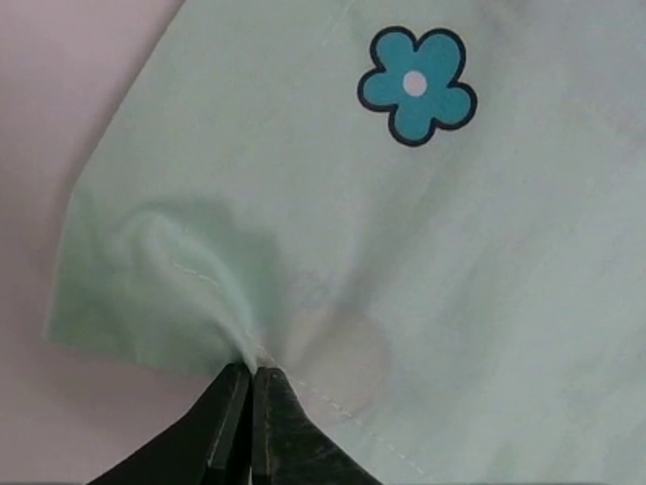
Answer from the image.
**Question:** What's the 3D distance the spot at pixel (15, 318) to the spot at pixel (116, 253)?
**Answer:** ~28 mm.

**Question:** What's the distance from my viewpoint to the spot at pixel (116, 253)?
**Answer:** ~142 mm.

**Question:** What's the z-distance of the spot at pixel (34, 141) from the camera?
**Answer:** ~137 mm.

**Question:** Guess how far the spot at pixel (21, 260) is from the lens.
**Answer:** ~139 mm.

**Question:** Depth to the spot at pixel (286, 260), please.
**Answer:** ~148 mm.

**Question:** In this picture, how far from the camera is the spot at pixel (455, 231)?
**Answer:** ~153 mm.

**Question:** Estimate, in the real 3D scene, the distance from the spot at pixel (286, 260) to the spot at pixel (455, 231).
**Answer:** ~40 mm.

